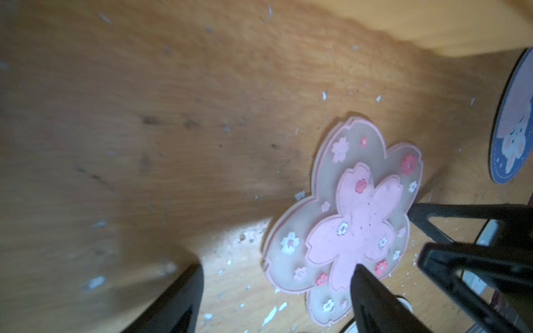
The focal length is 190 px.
I want to know the distance between the gripper fingertips and the pink blossom coaster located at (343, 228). Report lengths in inches. A rough figure will do. Write numbers in words. three inches
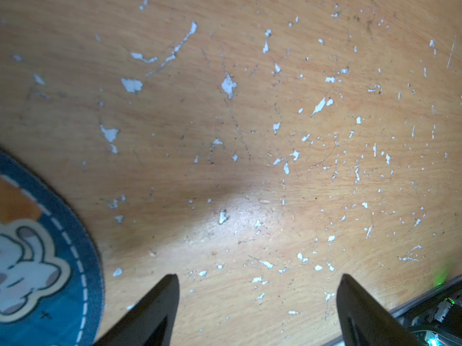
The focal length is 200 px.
I want to know the distance between the gripper fingertips and the blue-rimmed cartoon coaster located at (36, 282). Report lengths in inches. A rough figure will do. Write numbers in words. four inches
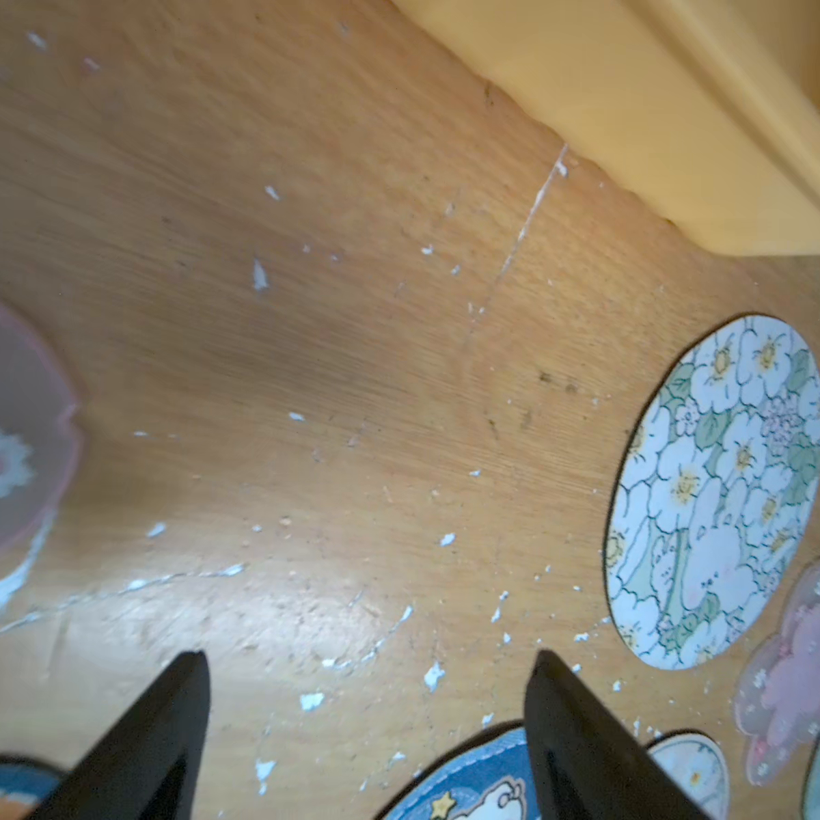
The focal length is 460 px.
I want to know the distance between the gripper fingertips and the pink blossom coaster located at (790, 685). Report lengths in inches. A rough figure will do. Write numbers in words. sixteen inches
